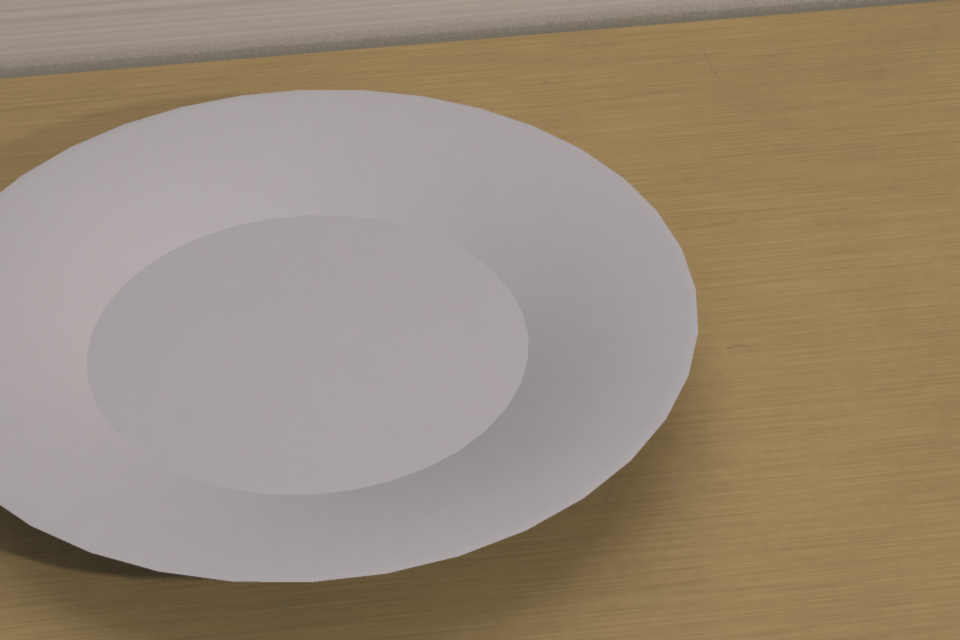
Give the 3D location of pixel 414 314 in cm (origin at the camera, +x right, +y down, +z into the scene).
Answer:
(-1.7, -0.1, 68.3)

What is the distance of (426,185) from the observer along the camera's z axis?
718mm

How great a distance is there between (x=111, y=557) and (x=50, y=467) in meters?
0.04

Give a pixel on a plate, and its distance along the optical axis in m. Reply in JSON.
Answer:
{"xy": [326, 335], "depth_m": 0.676}

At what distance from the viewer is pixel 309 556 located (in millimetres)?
598

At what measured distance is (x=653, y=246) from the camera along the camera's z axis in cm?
68.5

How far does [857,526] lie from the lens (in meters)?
0.62

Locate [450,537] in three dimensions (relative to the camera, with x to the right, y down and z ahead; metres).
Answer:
(-0.007, 0.049, 0.601)

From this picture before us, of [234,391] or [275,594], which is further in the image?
[234,391]

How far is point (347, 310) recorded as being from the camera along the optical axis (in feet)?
2.25

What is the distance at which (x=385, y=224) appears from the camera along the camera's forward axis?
0.71 m

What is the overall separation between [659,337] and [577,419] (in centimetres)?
3.5

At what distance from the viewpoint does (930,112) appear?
29.86 inches

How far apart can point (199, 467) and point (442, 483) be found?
6.0 cm

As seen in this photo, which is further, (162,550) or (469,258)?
(469,258)

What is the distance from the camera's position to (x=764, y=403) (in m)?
0.66

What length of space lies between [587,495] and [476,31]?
0.35 meters
